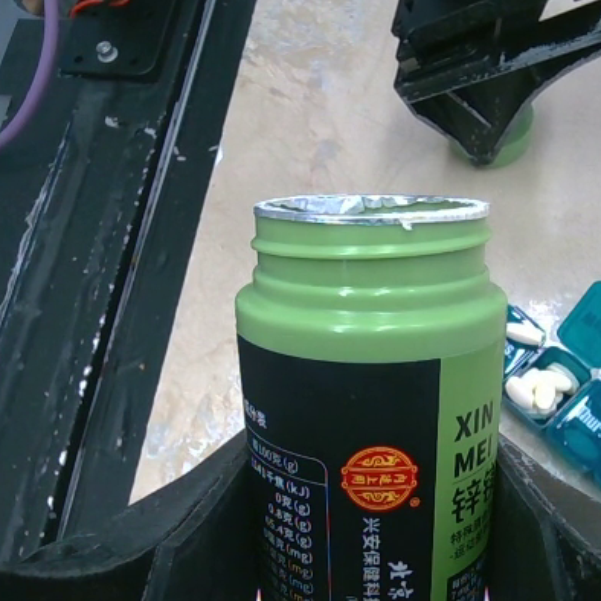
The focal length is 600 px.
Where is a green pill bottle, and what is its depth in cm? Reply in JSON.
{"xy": [372, 310], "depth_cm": 9.0}
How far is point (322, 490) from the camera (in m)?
0.10
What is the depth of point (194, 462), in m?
0.32
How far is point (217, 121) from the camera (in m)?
0.39
